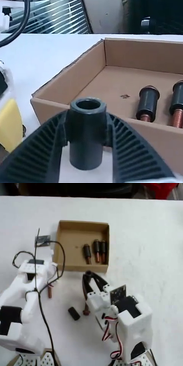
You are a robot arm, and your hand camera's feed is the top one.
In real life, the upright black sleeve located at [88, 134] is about 3.9 centimetres long.
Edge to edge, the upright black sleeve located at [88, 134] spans 2.1 centimetres.
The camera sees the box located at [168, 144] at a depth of 15.5 centimetres.
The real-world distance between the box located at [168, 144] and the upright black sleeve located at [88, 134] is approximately 7.0 centimetres.
